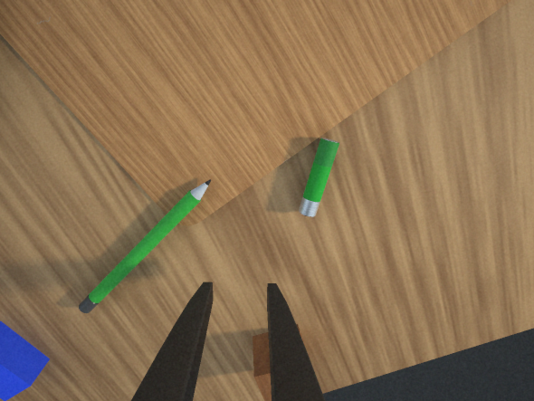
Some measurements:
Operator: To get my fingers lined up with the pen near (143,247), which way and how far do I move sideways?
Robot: 2.3 inches to the left
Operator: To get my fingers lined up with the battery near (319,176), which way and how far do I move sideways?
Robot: 1.7 inches to the right
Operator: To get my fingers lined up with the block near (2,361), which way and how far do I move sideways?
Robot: 6.3 inches to the left
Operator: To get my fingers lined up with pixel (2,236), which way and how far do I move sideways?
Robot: 5.9 inches to the left
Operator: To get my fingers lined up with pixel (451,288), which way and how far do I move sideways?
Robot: 5.8 inches to the right
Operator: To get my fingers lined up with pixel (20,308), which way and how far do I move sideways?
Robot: 6.1 inches to the left
